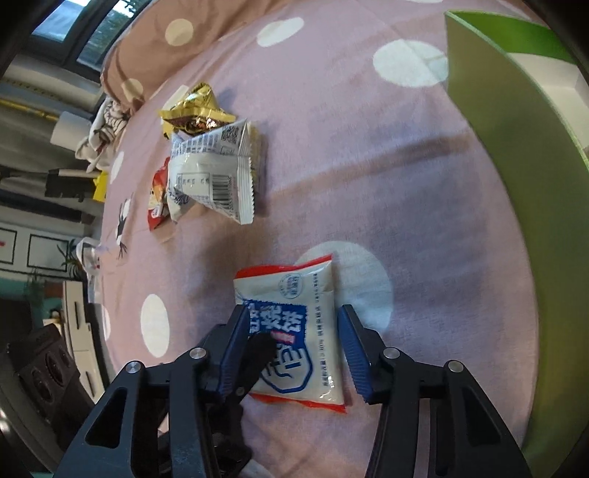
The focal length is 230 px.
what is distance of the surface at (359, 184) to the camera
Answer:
Approximately 4.9 inches.
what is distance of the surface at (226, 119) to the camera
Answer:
Approximately 7.2 inches.
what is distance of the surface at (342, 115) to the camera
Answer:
Approximately 5.3 inches.
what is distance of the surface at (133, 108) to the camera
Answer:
Approximately 14.8 inches.
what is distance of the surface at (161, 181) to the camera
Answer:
Approximately 7.6 inches.
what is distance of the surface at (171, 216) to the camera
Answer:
Approximately 5.8 inches.
